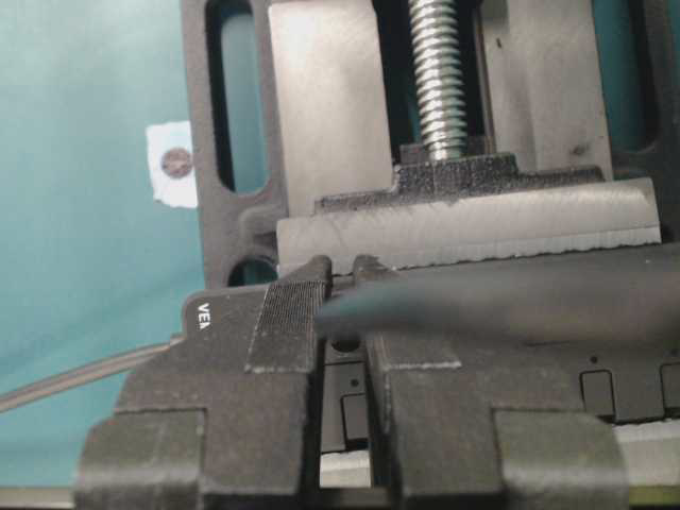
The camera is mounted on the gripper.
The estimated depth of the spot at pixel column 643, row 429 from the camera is 17.8 cm.
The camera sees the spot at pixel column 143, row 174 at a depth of 24.2 cm.
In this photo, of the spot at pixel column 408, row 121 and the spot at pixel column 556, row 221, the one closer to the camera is the spot at pixel column 556, row 221.
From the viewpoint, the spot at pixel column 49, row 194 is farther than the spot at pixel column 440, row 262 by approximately 6.1 cm.
